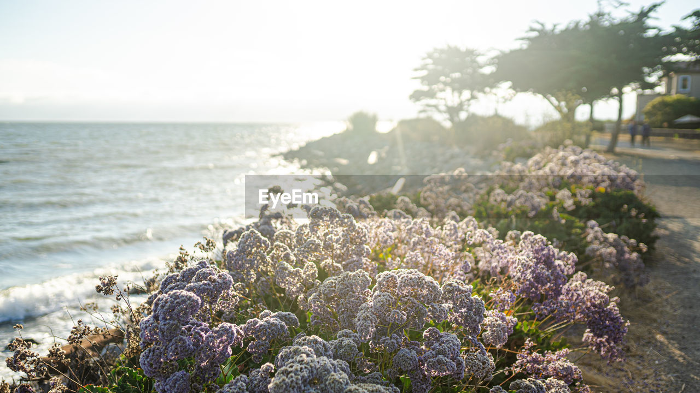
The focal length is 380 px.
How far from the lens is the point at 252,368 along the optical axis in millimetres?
2832

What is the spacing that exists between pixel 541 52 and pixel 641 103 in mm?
34855

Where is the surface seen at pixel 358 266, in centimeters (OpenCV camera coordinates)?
(7, 60, 325)

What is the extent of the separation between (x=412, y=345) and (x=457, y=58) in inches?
1107

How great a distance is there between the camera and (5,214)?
13406 mm

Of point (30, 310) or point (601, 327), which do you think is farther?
point (30, 310)

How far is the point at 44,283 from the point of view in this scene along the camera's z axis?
7.48 meters

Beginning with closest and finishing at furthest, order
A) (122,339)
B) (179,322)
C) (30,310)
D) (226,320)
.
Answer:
(179,322)
(226,320)
(122,339)
(30,310)

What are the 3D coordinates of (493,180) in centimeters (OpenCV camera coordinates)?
(371, -42, 988)

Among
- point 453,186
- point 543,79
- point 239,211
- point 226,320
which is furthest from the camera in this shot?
point 543,79

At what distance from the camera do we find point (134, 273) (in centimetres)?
802

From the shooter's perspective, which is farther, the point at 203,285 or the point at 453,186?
the point at 453,186

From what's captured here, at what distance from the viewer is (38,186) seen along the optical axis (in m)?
18.5

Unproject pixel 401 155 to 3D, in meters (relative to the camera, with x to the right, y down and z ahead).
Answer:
(2.99, -2.39, 22.12)

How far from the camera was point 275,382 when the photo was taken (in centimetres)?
168

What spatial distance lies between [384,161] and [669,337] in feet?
58.1

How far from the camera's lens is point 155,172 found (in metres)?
23.7

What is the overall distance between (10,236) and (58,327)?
740cm

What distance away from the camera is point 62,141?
4375 centimetres

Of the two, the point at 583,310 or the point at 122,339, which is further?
the point at 122,339

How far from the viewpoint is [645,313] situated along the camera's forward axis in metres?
4.98

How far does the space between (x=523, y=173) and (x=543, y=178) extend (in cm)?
60

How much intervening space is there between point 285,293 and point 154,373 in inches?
57.7
